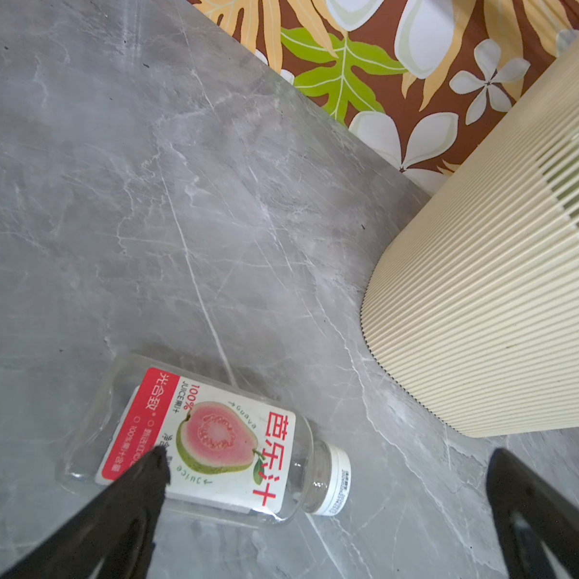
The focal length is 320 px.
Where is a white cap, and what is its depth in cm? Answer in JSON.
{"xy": [338, 485], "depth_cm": 20.4}
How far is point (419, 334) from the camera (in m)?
0.275
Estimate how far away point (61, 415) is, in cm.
18.5
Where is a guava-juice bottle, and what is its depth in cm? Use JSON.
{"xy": [251, 467], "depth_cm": 17.9}
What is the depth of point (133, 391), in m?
0.178
